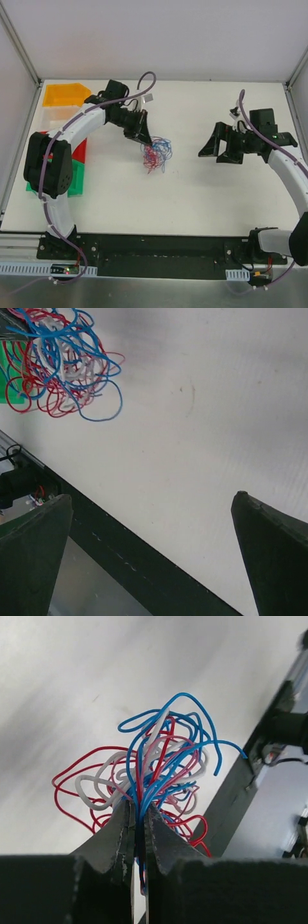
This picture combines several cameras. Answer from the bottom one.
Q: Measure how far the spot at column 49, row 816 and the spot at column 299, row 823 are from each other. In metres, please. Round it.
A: 0.86 metres
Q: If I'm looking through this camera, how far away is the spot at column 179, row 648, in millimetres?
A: 327 millimetres
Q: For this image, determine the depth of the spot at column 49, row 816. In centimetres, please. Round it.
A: 25 centimetres
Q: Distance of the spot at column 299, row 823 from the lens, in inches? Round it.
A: 35 inches
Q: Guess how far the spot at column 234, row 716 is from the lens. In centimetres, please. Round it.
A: 45 centimetres
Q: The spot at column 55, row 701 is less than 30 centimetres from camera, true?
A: yep
